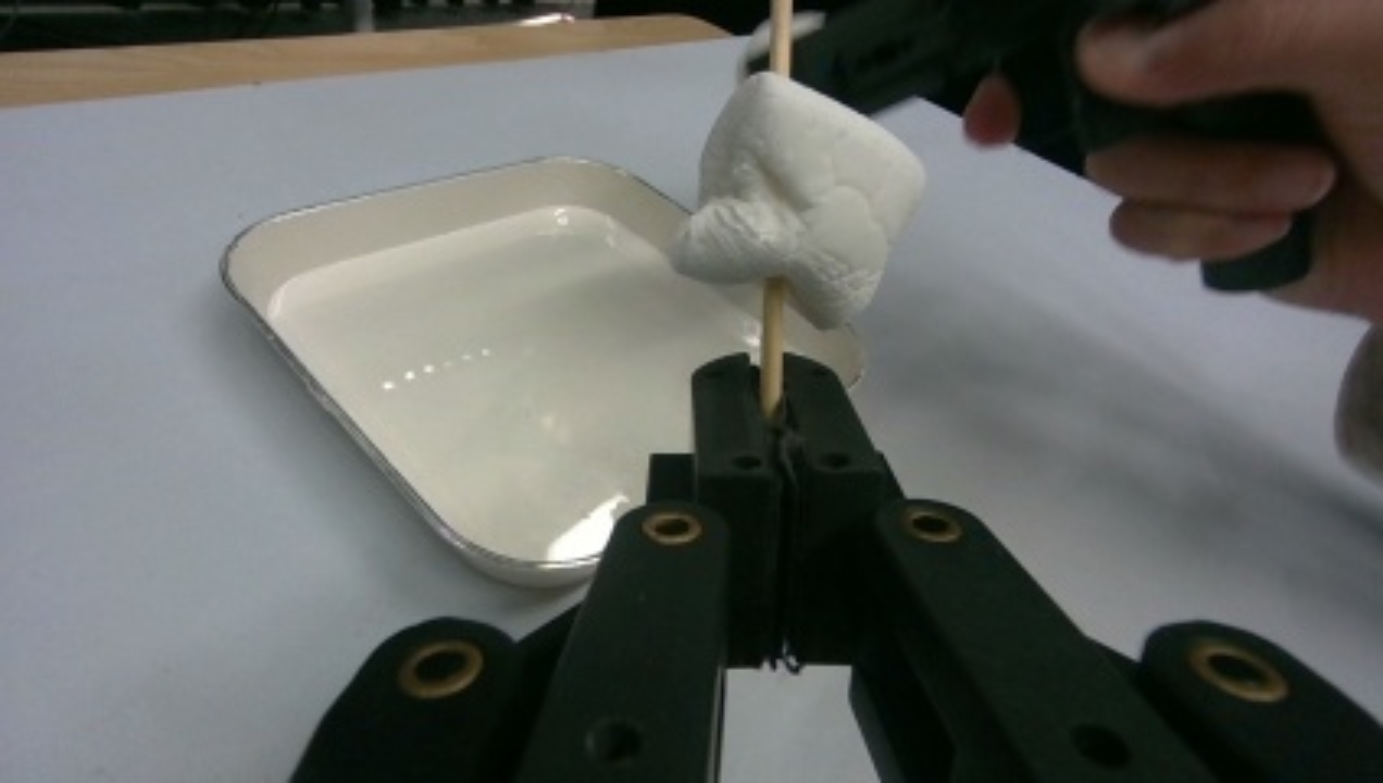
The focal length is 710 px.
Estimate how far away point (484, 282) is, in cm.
23.9
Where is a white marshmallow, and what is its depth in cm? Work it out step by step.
Location: (800, 203)
Endpoints: (758, 283), (843, 107)
Apparent size = sqrt((843 - 758)**2 + (283 - 107)**2) = 195 px
True size ~ 2.6 cm
Distance from the camera = focal length * true size / apparent size = 710 * 2.6 / 195 = 9.5 cm
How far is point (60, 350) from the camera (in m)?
0.181
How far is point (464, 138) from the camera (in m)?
0.312
